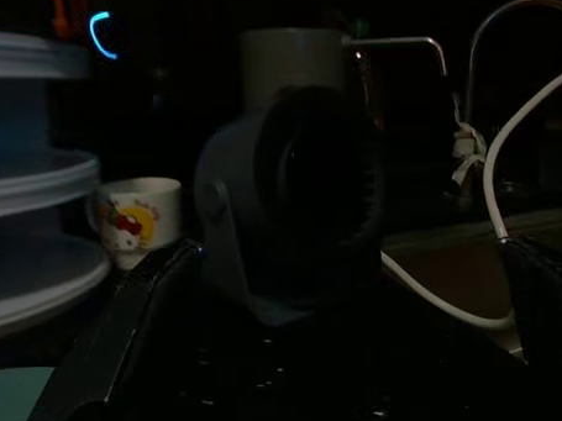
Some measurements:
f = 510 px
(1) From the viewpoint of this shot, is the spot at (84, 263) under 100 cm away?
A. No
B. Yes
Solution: B. Yes
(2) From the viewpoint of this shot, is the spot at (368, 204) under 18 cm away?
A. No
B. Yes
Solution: A. No
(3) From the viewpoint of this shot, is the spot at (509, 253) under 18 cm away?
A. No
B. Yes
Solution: B. Yes
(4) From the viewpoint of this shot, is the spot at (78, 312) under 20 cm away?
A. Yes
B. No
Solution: B. No
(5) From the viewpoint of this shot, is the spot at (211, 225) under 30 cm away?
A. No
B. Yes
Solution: A. No
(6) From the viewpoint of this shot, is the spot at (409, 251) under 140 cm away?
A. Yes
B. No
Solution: A. Yes
